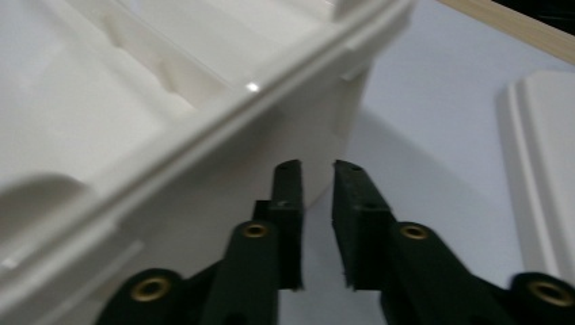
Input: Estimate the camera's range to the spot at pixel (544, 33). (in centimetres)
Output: 33.8 cm
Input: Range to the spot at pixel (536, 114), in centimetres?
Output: 20.8 cm
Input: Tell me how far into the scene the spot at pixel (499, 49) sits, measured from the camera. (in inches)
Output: 11.0 in
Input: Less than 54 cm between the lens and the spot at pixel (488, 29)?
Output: Yes
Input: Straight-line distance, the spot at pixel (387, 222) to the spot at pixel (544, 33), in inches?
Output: 16.3 in
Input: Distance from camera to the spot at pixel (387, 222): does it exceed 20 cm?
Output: No
